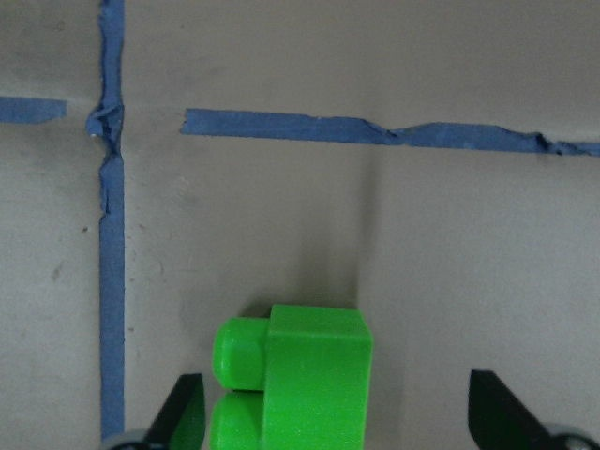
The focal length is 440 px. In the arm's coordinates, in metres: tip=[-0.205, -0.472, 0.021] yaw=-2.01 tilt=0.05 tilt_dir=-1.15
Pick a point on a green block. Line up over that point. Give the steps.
Green block: at (309, 375)
Going straight down, the gripper lands at: (333, 381)
Error right in the image ≈ -0.009 m
Error up in the image ≈ 0.005 m
Image right, in the arm's axes = (cos(yaw), sin(yaw)) = (cos(-2.01), sin(-2.01)) = (-0.425, -0.905)
Image up, in the arm's axes = (-sin(yaw), cos(yaw)) = (0.905, -0.425)
Move = error right · image right + error up · image up = -0.009 · (-0.425, -0.905) + 0.005 · (0.905, -0.425) = (0.008, 0.006) m
Target = tip + move = (-0.205, -0.472) + (0.008, 0.006) = (-0.197, -0.466) m
Distance to move = √(0.008² + 0.006²) = 0.010 m
Lined up before moving (within 0.02 m)? 0.010 < 0.02, so yes
